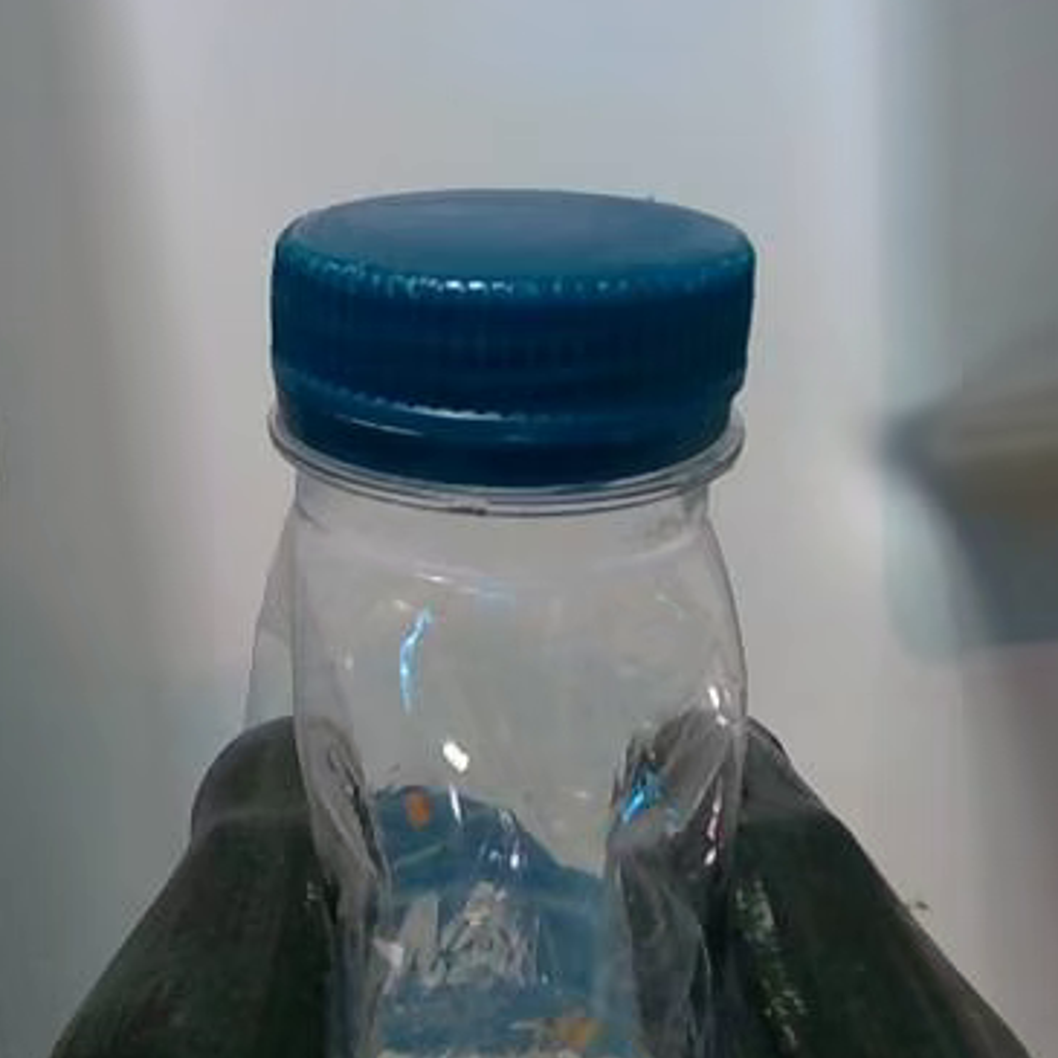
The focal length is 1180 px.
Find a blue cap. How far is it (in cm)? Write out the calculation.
Pixel: (468, 340)
Opposite edges: (273, 340), (746, 340)
Size in pixels = 746 - 273 = 473 px
Actual size ≈ 2.7 cm
Distance = focal length × actual size / size in pixels = 1180 × 2.7 / 473 = 6.7 cm
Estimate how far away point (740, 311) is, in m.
0.066
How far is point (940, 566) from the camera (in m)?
0.163
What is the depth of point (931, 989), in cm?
6.4
